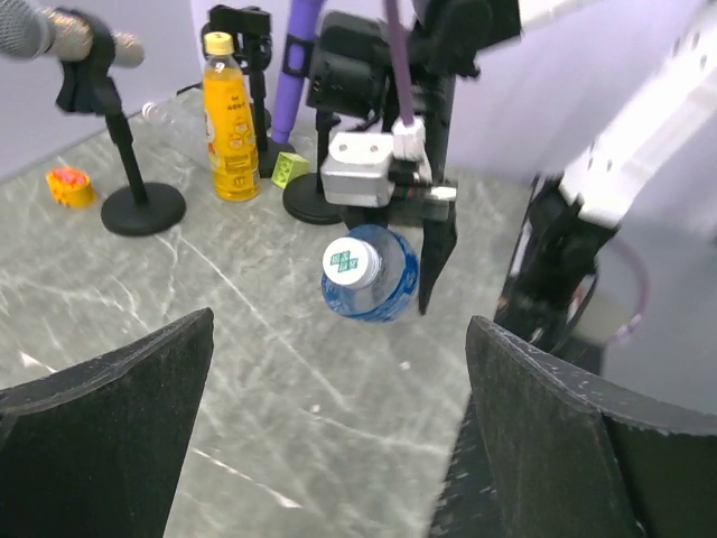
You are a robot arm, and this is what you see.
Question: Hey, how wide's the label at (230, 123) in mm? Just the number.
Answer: 59

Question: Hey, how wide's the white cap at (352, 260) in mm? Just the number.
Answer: 35

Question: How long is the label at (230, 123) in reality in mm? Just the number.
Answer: 144

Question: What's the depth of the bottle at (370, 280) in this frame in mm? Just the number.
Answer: 273

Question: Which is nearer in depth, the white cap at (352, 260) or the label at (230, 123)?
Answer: white cap

